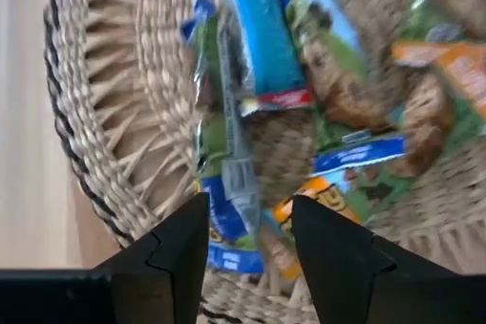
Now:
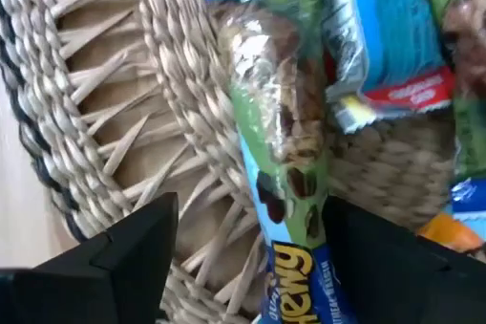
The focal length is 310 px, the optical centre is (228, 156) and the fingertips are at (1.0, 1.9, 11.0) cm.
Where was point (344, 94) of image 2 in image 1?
[244, 96]
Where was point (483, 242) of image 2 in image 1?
[329, 184]
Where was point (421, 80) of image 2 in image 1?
[293, 92]
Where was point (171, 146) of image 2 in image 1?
[150, 132]
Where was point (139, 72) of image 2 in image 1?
[134, 86]
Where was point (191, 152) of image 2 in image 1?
[163, 136]
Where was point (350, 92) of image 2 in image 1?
[249, 95]
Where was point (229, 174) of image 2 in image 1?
[186, 150]
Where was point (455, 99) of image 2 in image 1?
[310, 102]
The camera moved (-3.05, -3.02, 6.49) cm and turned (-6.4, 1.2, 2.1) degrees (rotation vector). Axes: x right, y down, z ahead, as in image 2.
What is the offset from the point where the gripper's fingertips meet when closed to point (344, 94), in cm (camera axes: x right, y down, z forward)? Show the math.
Same point in image 1: (244, 96)
Lens distortion: small
With the camera's turn undone = (244, 96) rotated by (6.4, -1.2, -2.1) degrees = (235, 59)
Disparity in x = 235 - 344 = -109 px
Pixels from centre = 235 - 228 = 7 px
Depth = (focal length · move right - pixels from centre · move ahead) / disparity = (310 · (-3.05) - 7 · 6.49) / (-109) = (-945.5 - 45.43) / (-109) = -990.93 / (-109) = 9.1 cm
Right of the camera = (x - centre x) · depth / focal length = (344 - 228) · 9.1 / 310 = 3.4 cm
Down from the camera = (y - centre y) · depth / focal length = (94 - 156) · 9.1 / 310 = -1.8 cm
Offset = (right, down, depth) - fingertips = (3.4, -1.8, 9.1) - (1.0, 1.9, 11.0) = (2.4, -3.7, -1.9) cm
Would closing now pinch that exact spot? no
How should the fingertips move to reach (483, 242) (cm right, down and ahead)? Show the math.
Same point in image 1: (329, 184)
Lens distortion: small
With the camera's turn undone = (329, 184) rotated by (6.4, -1.2, -2.1) degrees = (322, 146)
Disparity in x = 322 - 483 = -161 px
Pixels from centre = 322 - 228 = 94 px
Depth = (focal length · move right - pixels from centre · move ahead) / disparity = (310 · (-3.05) - 94 · 6.49) / (-161) = (-945.5 - 610.06) / (-161) = -1555.56 / (-161) = 9.7 cm
Right of the camera = (x - centre x) · depth / focal length = (483 - 228) · 9.7 / 310 = 8.0 cm
Down from the camera = (y - centre y) · depth / focal length = (242 - 156) · 9.7 / 310 = 2.7 cm
Offset = (right, down, depth) - fingertips = (8.0, 2.7, 9.7) - (1.0, 1.9, 11.0) = (7.0, 0.8, -1.3) cm
Would closing now pinch that exact spot? no
